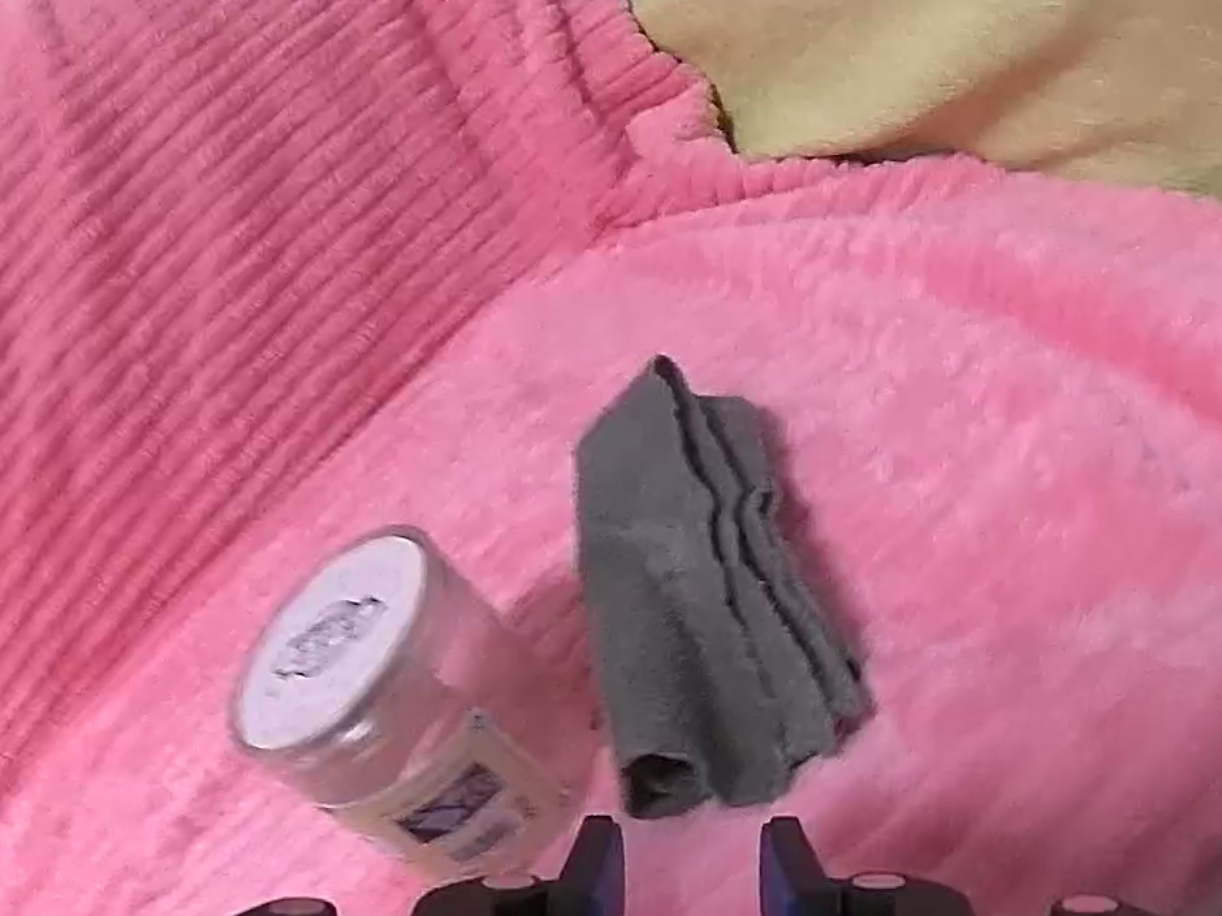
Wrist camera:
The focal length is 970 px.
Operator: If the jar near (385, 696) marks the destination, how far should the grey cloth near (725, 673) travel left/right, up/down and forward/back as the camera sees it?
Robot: 92mm to the left, then 6mm down, then 15mm back
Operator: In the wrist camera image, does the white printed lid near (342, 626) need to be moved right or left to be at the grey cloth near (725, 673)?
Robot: Right
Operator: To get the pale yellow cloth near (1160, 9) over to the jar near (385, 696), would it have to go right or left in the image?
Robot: Left
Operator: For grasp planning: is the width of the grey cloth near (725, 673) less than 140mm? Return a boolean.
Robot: True
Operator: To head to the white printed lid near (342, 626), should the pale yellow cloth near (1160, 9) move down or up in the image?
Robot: Down
